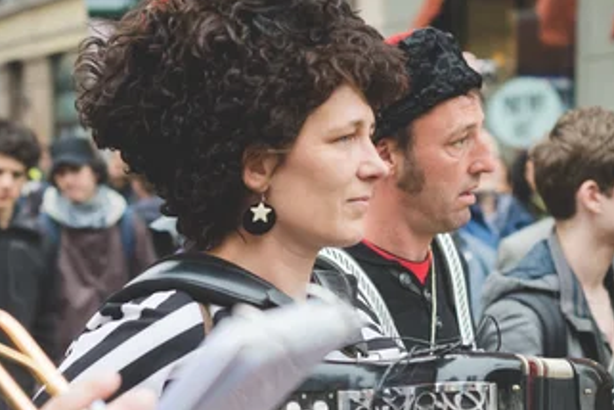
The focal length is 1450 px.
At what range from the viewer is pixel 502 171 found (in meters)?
9.91

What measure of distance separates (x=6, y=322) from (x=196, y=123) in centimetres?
87

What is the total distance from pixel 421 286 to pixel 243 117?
51.7 inches

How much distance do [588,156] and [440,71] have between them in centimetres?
98

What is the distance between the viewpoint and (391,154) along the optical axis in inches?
153

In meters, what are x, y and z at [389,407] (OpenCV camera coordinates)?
(0.15, 0.36, 2.56)

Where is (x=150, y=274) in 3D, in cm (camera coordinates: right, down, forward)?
(-28, 13, 261)

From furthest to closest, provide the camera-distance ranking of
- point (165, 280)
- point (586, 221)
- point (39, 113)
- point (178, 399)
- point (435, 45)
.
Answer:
point (39, 113), point (586, 221), point (435, 45), point (165, 280), point (178, 399)

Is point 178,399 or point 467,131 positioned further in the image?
point 467,131

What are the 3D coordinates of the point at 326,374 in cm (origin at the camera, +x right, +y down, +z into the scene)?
(3, 29, 251)

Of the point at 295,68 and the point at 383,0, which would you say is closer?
the point at 295,68

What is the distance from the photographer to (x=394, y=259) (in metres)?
3.81

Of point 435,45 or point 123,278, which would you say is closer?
point 435,45

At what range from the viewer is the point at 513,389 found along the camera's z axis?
2650 mm

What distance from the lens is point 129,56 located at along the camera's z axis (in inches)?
107

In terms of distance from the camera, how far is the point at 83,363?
8.15ft

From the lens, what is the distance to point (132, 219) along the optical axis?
26.3 feet

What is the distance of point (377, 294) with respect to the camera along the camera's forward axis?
3.63 metres

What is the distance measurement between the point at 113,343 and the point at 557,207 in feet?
8.08

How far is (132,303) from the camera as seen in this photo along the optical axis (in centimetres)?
256

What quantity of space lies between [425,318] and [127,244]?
4338 millimetres

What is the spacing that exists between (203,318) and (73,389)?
950 millimetres

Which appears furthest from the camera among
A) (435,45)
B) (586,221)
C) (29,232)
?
(29,232)
